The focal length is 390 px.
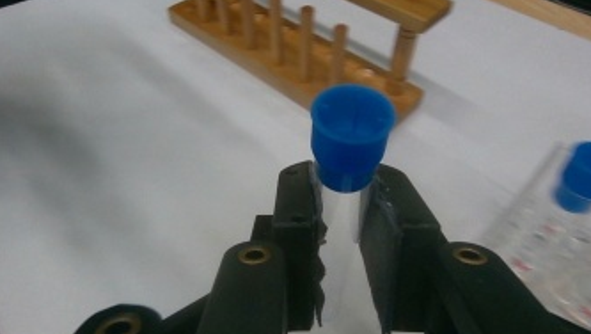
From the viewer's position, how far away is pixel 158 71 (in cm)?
32.8

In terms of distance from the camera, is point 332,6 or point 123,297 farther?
point 332,6

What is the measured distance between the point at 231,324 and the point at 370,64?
28.1 cm

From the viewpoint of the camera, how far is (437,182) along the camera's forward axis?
10.09 inches

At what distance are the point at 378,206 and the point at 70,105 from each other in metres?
0.294

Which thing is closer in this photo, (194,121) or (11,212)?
(11,212)

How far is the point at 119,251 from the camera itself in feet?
0.723

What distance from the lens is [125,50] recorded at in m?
0.348

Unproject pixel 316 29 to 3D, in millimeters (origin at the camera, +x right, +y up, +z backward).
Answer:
(21, 133, -376)

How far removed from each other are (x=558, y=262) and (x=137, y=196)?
225 mm

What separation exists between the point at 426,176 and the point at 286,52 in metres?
0.154

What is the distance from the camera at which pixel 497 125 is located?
0.293 m

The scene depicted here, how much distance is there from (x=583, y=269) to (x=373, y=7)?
0.599 ft

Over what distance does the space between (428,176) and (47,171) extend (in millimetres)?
255

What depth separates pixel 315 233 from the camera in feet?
0.251

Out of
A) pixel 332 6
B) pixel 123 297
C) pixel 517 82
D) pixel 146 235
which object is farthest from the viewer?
pixel 332 6

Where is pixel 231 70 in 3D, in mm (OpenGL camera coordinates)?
(-54, 82, -331)

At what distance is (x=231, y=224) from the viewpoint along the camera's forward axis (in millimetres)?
233

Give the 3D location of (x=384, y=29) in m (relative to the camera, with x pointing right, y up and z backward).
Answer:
(0.087, 0.134, -0.378)

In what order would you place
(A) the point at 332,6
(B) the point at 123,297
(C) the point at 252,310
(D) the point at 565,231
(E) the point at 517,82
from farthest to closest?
(A) the point at 332,6 > (E) the point at 517,82 > (B) the point at 123,297 > (D) the point at 565,231 > (C) the point at 252,310

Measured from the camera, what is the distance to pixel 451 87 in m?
0.321

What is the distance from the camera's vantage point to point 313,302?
0.260ft

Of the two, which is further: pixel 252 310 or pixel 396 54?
pixel 396 54
